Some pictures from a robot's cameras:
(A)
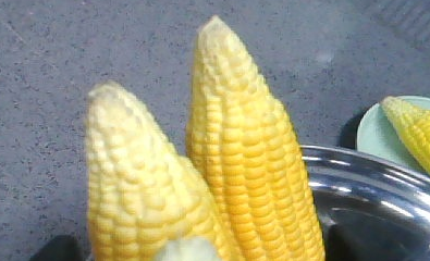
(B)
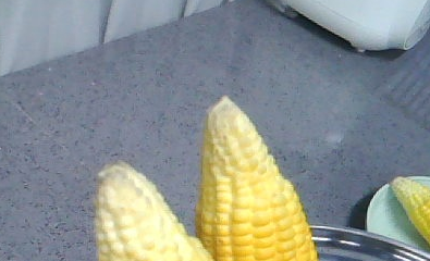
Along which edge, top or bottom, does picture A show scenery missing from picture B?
Bottom
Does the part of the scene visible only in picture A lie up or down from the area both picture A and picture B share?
Down
